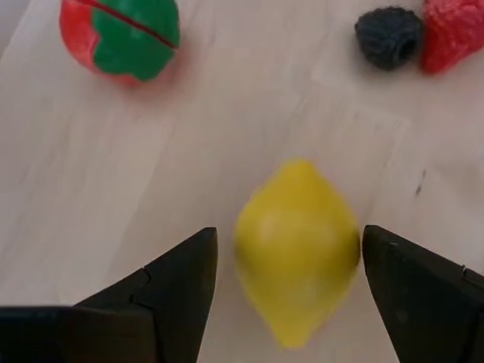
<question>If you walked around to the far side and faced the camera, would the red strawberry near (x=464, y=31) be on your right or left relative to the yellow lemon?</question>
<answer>left</answer>
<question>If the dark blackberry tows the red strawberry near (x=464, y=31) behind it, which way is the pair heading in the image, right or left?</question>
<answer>left</answer>
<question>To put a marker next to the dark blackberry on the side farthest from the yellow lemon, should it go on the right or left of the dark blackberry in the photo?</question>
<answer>right</answer>
